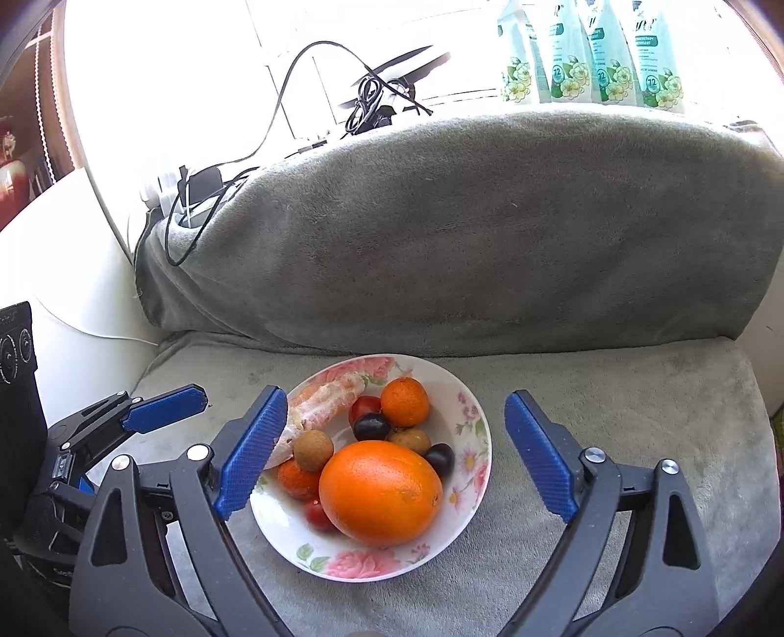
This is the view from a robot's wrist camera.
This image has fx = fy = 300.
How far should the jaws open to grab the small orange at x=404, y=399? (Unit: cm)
3.3
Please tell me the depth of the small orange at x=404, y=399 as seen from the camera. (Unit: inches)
7.8
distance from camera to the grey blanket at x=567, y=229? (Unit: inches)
6.6
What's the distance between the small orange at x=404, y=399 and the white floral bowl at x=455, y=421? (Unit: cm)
4.0
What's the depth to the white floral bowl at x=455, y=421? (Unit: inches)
7.8
